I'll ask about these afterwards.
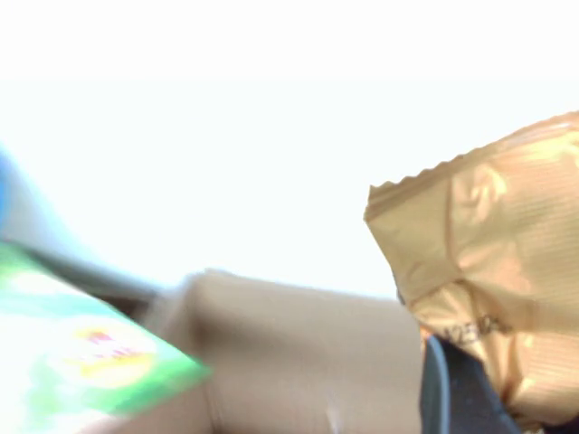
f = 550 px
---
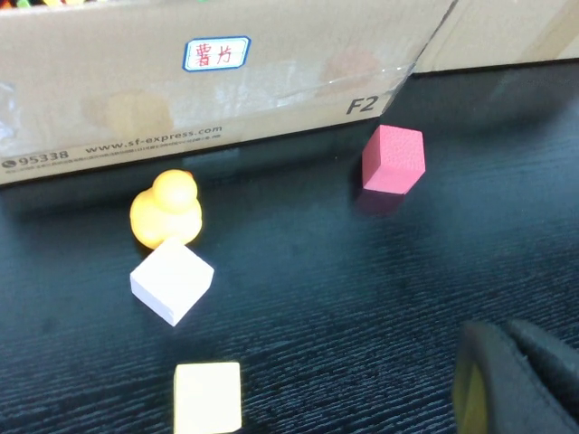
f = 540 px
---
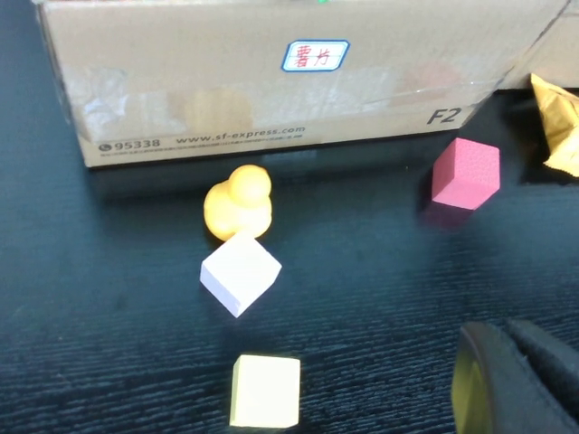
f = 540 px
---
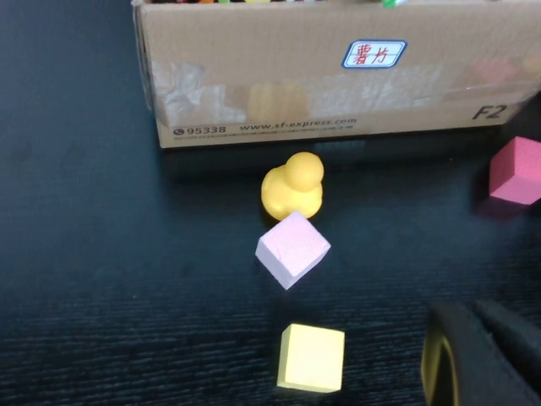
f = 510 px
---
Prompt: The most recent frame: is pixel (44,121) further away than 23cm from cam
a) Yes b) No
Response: a

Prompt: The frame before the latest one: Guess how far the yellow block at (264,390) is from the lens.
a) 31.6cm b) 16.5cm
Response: a

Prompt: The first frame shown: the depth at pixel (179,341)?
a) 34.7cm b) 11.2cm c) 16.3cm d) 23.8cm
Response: a

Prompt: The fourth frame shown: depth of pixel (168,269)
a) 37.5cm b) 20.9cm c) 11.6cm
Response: a

